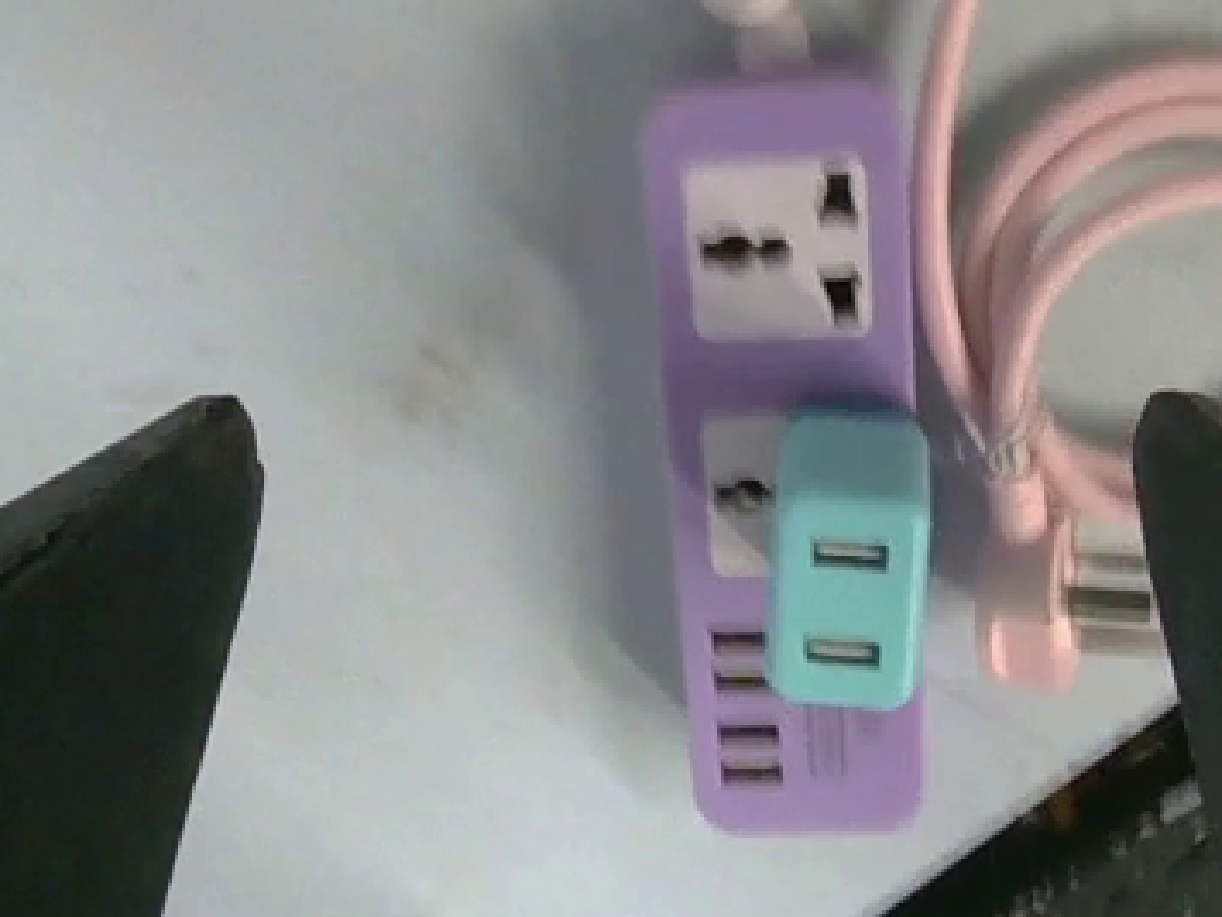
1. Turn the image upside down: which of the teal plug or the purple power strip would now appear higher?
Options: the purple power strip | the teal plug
the teal plug
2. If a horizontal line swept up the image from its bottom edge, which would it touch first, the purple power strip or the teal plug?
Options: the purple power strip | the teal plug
the teal plug
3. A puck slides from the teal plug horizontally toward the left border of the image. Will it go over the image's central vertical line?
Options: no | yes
yes
